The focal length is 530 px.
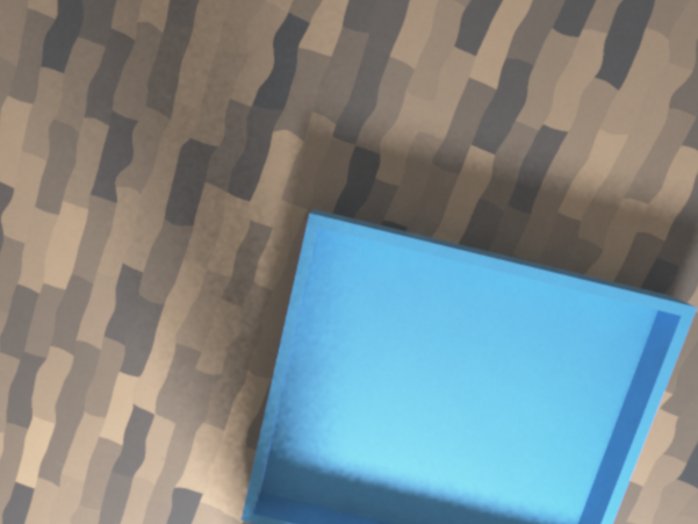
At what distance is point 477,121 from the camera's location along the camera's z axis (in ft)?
1.12

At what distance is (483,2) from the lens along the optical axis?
33.0cm

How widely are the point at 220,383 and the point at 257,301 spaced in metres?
0.07

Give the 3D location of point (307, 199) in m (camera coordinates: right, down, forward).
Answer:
(-0.028, -0.042, 0.357)

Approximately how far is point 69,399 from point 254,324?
154 mm

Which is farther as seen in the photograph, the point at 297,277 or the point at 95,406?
the point at 95,406

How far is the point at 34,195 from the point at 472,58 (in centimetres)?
30.7

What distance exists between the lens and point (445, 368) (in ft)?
1.22

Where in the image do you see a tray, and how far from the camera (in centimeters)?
(455,393), 37.5 centimeters

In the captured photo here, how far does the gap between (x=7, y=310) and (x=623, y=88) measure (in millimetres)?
445

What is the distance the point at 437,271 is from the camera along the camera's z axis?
0.36 m

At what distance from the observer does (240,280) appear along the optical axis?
36.9cm

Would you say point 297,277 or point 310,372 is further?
point 310,372

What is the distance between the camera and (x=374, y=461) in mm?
388

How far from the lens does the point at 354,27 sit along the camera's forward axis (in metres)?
0.34

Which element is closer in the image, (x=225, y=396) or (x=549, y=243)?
(x=549, y=243)

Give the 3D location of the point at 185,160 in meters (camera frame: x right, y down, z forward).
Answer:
(-0.110, -0.068, 0.355)

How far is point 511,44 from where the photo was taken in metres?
0.33
